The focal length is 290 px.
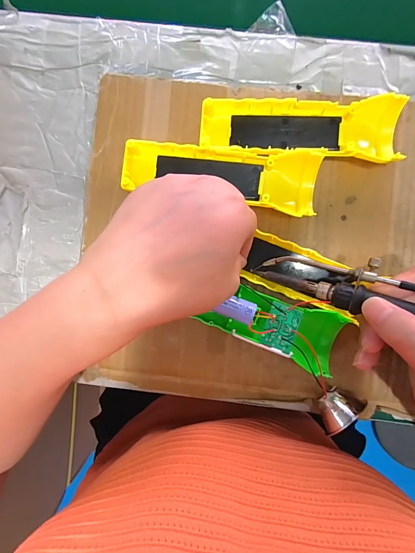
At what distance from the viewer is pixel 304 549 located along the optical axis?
173 mm

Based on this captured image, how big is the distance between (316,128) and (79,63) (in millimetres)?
224

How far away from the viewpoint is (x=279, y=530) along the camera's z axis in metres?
0.178

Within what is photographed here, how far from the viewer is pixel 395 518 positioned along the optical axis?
0.608 feet

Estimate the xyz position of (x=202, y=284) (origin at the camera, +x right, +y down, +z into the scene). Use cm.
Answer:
(-0.3, 0.4, 15.7)

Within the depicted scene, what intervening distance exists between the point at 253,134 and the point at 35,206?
0.209 m

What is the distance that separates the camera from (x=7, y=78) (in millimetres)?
272

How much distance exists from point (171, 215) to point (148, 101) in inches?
6.60

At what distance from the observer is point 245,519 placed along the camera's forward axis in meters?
0.180

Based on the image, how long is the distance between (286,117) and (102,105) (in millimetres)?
164

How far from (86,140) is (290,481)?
1.063 ft

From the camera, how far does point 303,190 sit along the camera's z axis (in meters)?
0.254

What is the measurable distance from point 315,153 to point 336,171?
0.125ft

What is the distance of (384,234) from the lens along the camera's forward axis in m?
0.259

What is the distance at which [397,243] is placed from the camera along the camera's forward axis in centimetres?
25.7

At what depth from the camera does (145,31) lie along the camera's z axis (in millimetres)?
268

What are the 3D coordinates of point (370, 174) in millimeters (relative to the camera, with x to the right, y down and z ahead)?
(144, -90, 257)

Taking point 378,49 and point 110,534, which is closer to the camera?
point 110,534

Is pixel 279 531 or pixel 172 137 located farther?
pixel 172 137

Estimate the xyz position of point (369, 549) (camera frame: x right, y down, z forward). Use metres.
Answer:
(0.095, 0.160, 0.171)
